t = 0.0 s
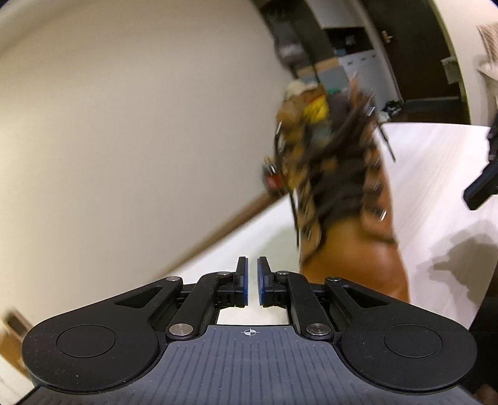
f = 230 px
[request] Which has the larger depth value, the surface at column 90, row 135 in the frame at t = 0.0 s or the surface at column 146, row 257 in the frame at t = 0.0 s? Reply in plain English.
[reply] Of the surface at column 90, row 135 in the frame at t = 0.0 s and the surface at column 146, row 257 in the frame at t = 0.0 s, the one with the larger depth is the surface at column 146, row 257 in the frame at t = 0.0 s.
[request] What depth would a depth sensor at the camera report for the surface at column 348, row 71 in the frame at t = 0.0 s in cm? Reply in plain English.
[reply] In camera coordinates, the surface at column 348, row 71 in the frame at t = 0.0 s has a depth of 210 cm.
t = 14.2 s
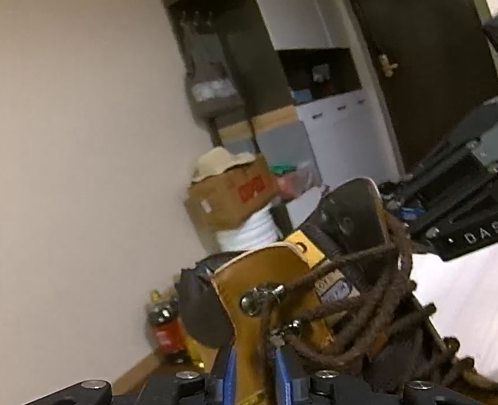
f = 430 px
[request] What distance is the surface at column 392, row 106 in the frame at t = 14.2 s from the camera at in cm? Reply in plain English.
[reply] In camera coordinates, the surface at column 392, row 106 in the frame at t = 14.2 s has a depth of 346 cm.
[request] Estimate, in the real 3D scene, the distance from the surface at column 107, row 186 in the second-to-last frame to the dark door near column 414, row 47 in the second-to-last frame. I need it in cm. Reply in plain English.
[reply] The direct distance between the surface at column 107, row 186 in the second-to-last frame and the dark door near column 414, row 47 in the second-to-last frame works out to 387 cm.
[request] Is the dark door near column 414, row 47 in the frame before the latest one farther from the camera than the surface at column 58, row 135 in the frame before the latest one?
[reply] yes
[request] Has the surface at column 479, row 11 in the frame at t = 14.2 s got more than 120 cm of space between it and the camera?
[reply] yes
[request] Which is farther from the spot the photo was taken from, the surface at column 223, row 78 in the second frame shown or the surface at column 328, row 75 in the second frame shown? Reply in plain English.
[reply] Checking the surface at column 223, row 78 in the second frame shown against the surface at column 328, row 75 in the second frame shown, the farther from the camera turns out to be the surface at column 328, row 75 in the second frame shown.
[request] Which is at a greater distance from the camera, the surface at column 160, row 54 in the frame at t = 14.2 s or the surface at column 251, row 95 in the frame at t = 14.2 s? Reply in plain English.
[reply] Between the surface at column 160, row 54 in the frame at t = 14.2 s and the surface at column 251, row 95 in the frame at t = 14.2 s, the one lying at greater depth is the surface at column 251, row 95 in the frame at t = 14.2 s.
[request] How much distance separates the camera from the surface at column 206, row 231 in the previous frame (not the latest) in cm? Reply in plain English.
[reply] The camera is separated from the surface at column 206, row 231 in the previous frame (not the latest) by 197 cm.
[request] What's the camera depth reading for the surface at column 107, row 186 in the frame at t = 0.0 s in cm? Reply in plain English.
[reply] The estimated depth of the surface at column 107, row 186 in the frame at t = 0.0 s from the camera is 149 cm.
